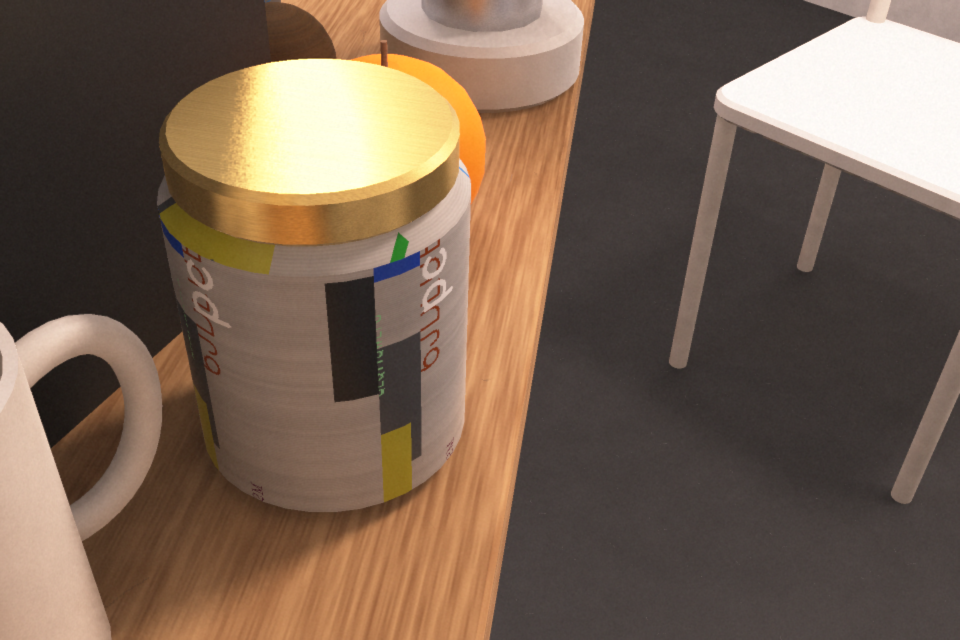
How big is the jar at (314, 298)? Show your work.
Real size ≈ 13.1 cm
Edge pixels: (314, 59), (314, 511)
Apparent size = 511 − 59 = 452 px
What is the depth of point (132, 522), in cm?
30.1
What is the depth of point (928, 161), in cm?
118.8
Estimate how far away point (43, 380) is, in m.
0.311
